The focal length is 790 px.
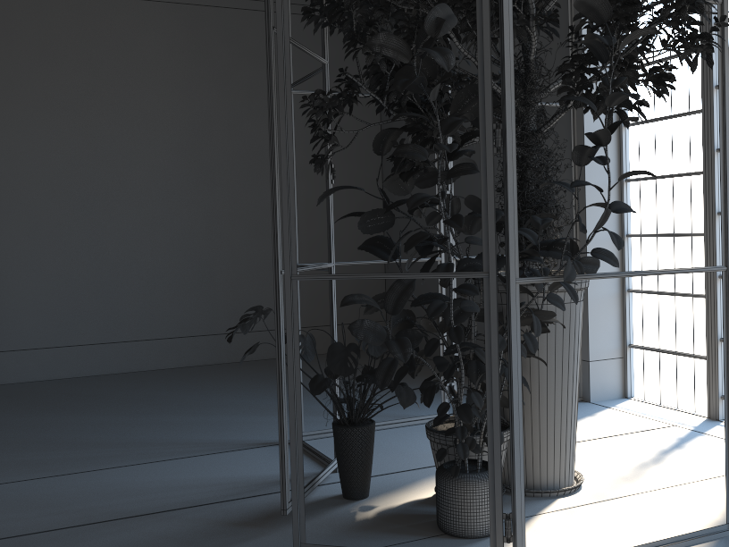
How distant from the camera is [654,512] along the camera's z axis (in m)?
3.68

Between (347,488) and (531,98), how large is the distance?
84.2 inches

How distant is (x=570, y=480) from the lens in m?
4.03

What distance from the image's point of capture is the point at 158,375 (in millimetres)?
7783

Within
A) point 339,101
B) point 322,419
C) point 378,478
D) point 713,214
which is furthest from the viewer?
point 322,419

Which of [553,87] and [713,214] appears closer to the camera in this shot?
[553,87]

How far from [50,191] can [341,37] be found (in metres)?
3.57

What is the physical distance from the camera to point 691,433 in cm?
504

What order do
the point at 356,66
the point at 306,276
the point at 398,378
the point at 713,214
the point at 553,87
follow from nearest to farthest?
1. the point at 306,276
2. the point at 398,378
3. the point at 553,87
4. the point at 713,214
5. the point at 356,66

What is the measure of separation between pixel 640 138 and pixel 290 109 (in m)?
3.70

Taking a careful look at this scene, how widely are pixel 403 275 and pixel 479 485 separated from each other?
1.06 m

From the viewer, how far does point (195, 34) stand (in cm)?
819

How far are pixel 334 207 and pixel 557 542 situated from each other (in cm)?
596

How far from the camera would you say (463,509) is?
3425 millimetres

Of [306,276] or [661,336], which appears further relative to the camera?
[661,336]

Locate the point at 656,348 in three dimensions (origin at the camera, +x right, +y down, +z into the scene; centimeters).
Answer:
(216, 55, 587)

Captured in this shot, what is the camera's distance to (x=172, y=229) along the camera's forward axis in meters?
8.17

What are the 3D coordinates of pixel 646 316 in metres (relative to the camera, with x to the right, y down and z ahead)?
(2.11, 0.32, 5.94)

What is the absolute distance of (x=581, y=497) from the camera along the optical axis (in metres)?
3.92

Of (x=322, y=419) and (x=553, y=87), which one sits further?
(x=322, y=419)

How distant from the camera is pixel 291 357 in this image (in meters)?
3.12

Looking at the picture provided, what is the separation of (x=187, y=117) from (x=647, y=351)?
16.6 feet

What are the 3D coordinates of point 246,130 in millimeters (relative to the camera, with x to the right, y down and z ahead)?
(-1269, -1537, 8456)
